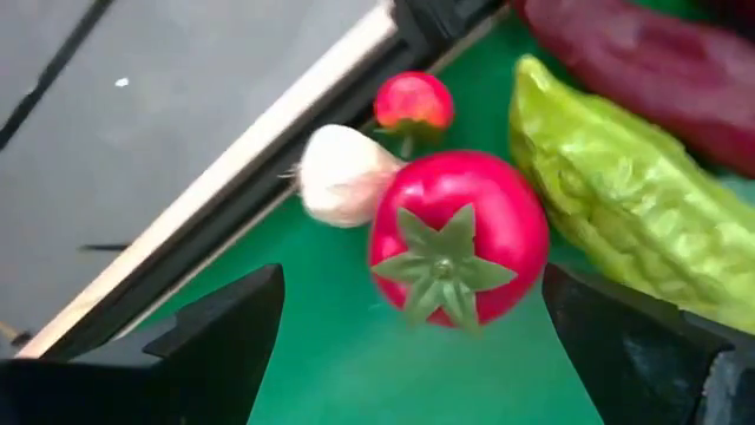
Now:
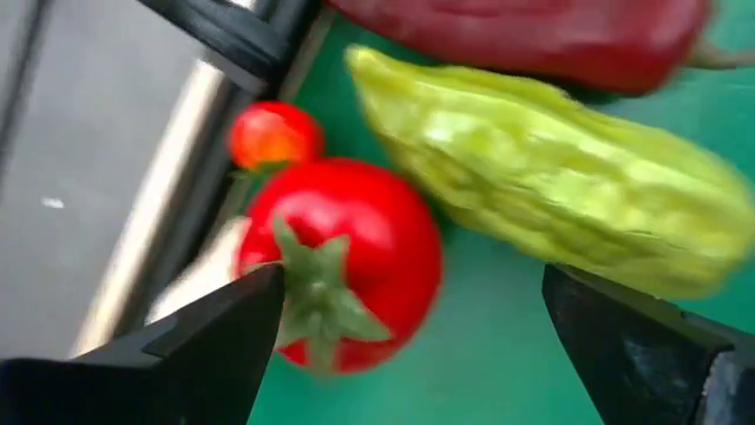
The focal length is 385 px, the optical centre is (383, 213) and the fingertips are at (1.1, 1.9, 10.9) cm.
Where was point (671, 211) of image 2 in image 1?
[745, 271]
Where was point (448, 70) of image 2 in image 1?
[597, 100]
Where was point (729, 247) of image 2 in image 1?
out of view
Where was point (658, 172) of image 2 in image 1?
[745, 238]
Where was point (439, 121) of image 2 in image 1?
[577, 137]
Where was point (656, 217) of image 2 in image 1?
[729, 272]
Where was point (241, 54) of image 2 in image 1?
[425, 21]
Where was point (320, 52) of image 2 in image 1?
[479, 43]
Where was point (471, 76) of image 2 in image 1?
[615, 111]
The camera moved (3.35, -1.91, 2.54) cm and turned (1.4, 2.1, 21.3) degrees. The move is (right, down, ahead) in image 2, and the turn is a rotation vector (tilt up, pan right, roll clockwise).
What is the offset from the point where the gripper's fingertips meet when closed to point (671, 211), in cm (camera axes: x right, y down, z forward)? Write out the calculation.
In image 1: (745, 271)
Lens distortion: small
With the camera's turn undone = (745, 271) rotated by (-1.4, -2.1, -21.3) degrees = (718, 150)
Parallax in y = 150 - 211 = -61 px
Pixels from centre = 150 - 213 = -63 px
Depth = (focal length * move down - pixels from centre * move ahead) / parallax = (385 * (-1.91) - (-63) * 2.54) / (-61) = (-735.35 - (-160.02)) / (-61) = -575.33 / (-61) = 9.4 cm
Right of the camera: about 7.2 cm
Down from the camera: about 0.0 cm
Offset = (right, down, depth) - fingertips = (7.2, 0.0, 9.4) - (1.1, 1.9, 10.9) = (6.1, -1.9, -1.5) cm
Between the fingers? no
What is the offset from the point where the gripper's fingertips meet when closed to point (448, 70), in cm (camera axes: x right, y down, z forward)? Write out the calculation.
In image 1: (597, 100)
Lens distortion: small
With the camera's turn undone = (597, 100) rotated by (-1.4, -2.1, -21.3) degrees = (525, 46)
Parallax in x = 525 - 448 = 77 px
Pixels from centre = 525 - 383 = 142 px
Depth = (focal length * move right - pixels from centre * move ahead) / parallax = (385 * 3.35 - 142 * 2.54) / 77 = (1289.75 - 360.68) / 77 = 929.07 / 77 = 12.1 cm
Right of the camera = (x - centre x) * depth / focal length = (448 - 383) * 12.1 / 385 = 2.0 cm
Down from the camera = (y - centre y) * depth / focal length = (70 - 213) * 12.1 / 385 = -4.5 cm
Offset = (right, down, depth) - fingertips = (2.0, -4.5, 12.1) - (1.1, 1.9, 10.9) = (0.9, -6.4, 1.2) cm
Between the fingers? no
